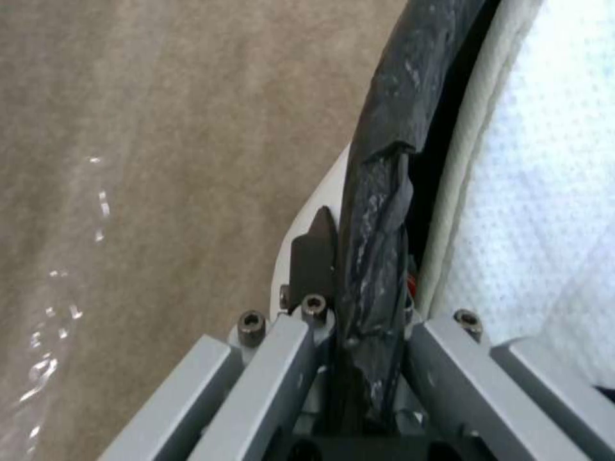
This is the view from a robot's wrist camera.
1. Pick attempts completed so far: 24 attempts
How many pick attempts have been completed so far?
So far, 24 attempts have been completed.
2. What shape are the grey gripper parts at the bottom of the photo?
Long, straight bars
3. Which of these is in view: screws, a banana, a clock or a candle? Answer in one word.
Screws
4. i need the depth for point x=434, y=367
Use cm. Tell me briefly.
About 8.3 centimetres from the camera.
5. From the camera, how far is the point at x=544, y=191 in cm? Tell me briefly.
Maybe 10.4 centimetres.
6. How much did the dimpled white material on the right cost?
The photo can't show what it cost.
7. I'd like the distance from the camera to point x=43, y=305. Use cm. Tell me briefly.
Estimated at 31.5 centimetres.
